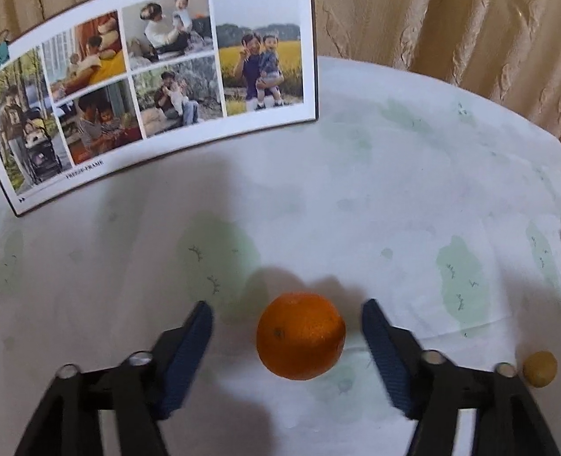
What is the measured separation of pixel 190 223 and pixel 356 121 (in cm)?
17.5

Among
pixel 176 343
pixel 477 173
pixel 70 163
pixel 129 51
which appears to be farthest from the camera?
pixel 477 173

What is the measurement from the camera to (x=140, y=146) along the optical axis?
0.597 feet

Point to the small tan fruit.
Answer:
(539, 368)

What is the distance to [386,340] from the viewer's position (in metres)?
0.09

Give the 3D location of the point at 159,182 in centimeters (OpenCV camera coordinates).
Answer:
(-8.7, -3.3, 18.0)

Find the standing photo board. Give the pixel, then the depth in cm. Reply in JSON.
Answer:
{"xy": [145, 85], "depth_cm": 15.7}

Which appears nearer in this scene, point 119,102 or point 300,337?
point 300,337

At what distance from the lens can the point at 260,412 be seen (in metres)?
0.10

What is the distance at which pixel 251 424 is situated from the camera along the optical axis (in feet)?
0.33

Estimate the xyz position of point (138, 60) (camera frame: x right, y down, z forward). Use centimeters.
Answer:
(-10.0, -11.8, 14.4)

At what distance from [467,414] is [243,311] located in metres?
0.14

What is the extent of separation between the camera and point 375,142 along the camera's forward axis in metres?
0.22

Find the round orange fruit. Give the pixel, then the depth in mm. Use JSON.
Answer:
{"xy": [301, 335], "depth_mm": 97}

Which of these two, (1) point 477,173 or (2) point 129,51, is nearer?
(2) point 129,51

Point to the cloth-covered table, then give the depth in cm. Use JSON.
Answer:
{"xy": [378, 208], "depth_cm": 17.5}

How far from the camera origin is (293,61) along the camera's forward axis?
189 millimetres

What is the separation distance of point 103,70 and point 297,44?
14.9 centimetres

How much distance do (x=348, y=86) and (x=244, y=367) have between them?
28.4 centimetres

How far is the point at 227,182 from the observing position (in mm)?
181

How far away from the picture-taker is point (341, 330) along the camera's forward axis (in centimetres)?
10.4
